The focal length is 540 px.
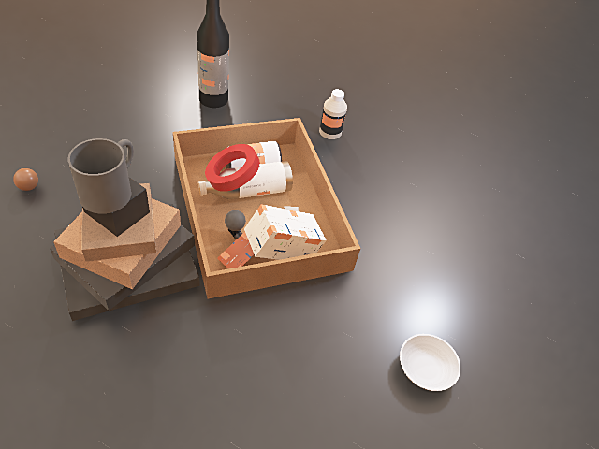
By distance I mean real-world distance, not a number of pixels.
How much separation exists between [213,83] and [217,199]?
0.332 m

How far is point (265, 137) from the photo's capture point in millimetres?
1283

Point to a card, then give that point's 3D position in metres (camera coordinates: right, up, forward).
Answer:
(237, 253), at (-0.123, -0.056, 1.058)

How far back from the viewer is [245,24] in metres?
1.661

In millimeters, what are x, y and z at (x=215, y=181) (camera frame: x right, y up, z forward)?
(-171, 89, 1094)

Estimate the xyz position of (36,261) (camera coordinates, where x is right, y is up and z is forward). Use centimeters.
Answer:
(-50.5, -7.1, 102.6)

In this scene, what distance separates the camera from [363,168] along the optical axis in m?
1.299

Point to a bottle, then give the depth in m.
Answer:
(333, 115), 1.299 m

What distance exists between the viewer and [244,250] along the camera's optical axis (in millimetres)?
1057

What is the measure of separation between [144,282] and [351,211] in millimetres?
477

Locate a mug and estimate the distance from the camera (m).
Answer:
(105, 185), 0.812 m

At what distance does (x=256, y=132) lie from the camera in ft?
4.139

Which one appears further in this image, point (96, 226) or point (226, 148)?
point (226, 148)

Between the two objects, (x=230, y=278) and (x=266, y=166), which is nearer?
(x=230, y=278)

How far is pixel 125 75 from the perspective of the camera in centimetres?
143.0

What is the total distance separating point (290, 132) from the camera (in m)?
1.294

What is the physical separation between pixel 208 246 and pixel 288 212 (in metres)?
0.184

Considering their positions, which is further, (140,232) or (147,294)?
(147,294)

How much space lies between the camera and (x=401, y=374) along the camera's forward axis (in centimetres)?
96.2

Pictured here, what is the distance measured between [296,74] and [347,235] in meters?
0.639
